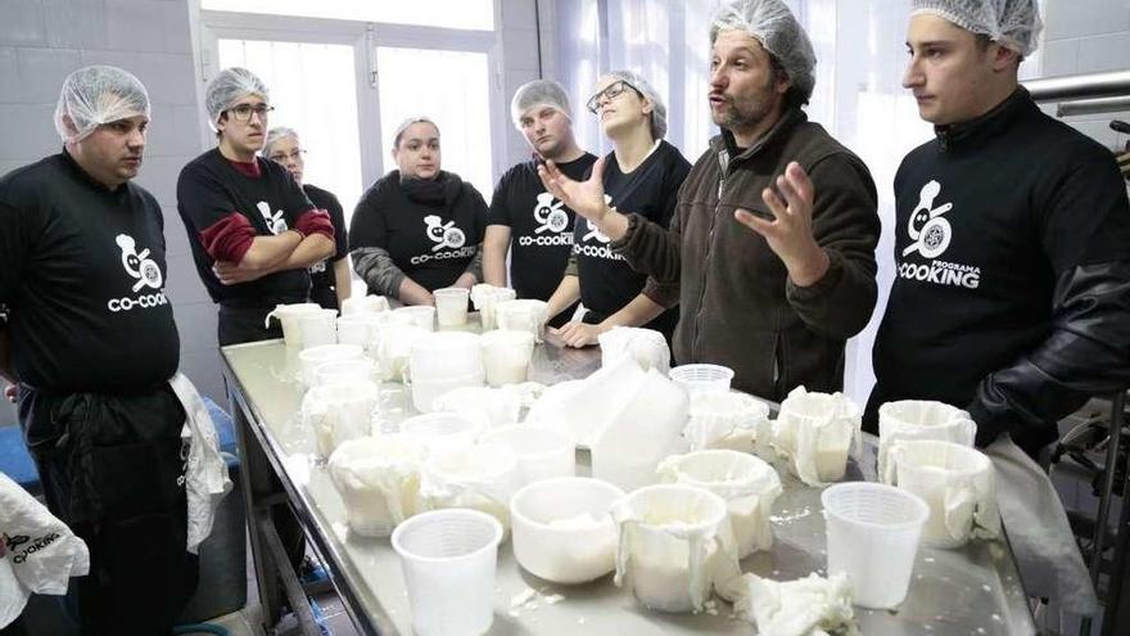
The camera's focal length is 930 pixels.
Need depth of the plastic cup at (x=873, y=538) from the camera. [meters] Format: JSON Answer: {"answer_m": 1.15}
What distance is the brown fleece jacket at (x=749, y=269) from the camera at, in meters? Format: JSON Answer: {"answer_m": 1.89}
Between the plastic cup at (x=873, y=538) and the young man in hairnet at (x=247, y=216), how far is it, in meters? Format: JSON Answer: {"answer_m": 1.99}
